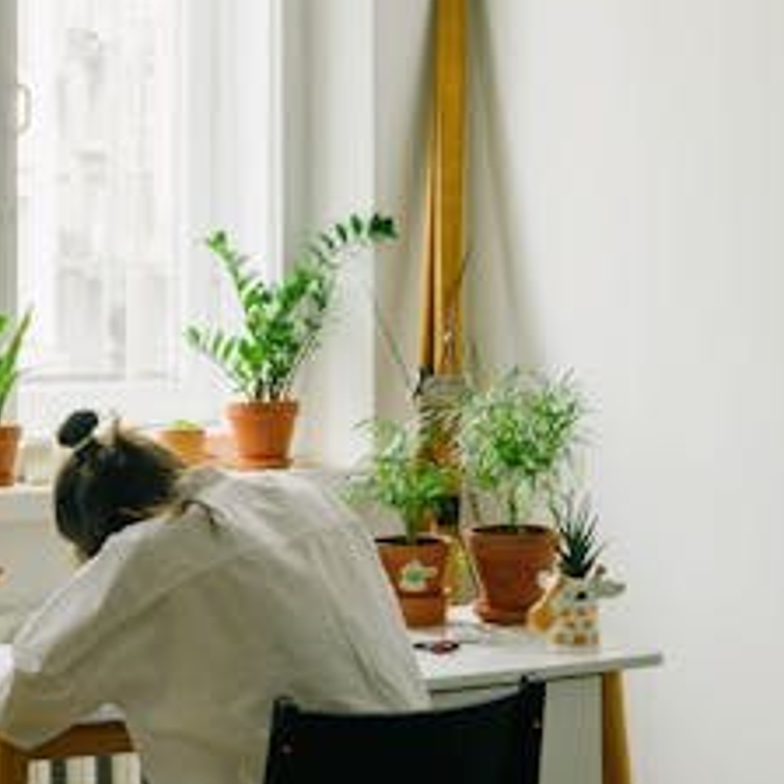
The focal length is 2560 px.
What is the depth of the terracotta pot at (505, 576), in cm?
421.5
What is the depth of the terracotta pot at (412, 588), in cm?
421.5
